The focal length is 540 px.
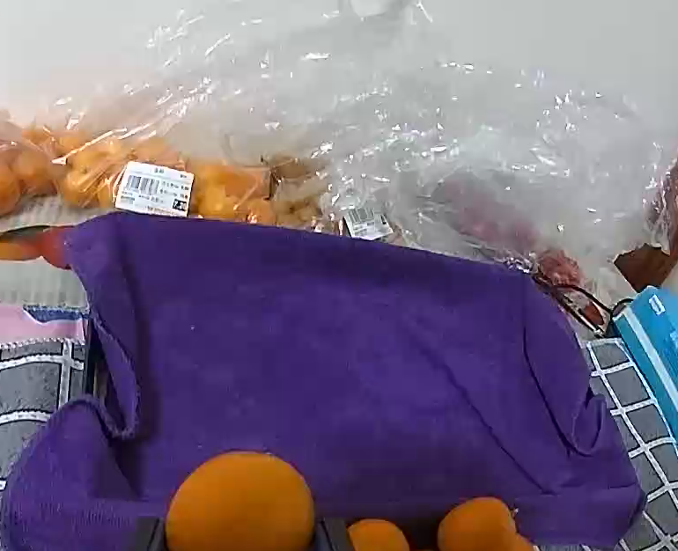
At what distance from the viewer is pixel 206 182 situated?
0.384 meters

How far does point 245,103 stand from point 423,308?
201 millimetres

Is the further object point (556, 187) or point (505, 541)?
point (556, 187)

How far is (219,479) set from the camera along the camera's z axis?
0.337 feet

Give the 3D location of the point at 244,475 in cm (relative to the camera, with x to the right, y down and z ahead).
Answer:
(-1.9, 4.1, 10.4)

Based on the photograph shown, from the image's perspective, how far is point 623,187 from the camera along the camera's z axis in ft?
1.705

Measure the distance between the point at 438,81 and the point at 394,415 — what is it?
0.244 m

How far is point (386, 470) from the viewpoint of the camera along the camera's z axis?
27.7cm

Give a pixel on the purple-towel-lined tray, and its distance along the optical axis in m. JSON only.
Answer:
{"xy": [336, 358], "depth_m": 0.331}

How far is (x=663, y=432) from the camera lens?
1.267 feet

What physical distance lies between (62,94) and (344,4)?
0.739 feet

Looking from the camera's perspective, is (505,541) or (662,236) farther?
(662,236)

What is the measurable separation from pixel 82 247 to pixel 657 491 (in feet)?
1.433

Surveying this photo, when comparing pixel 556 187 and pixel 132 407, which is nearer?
pixel 132 407

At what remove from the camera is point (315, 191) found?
15.88 inches

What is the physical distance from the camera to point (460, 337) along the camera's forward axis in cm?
39.3

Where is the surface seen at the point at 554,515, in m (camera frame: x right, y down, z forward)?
(0.124, 0.123, 0.261)

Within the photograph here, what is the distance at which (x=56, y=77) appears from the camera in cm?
38.3
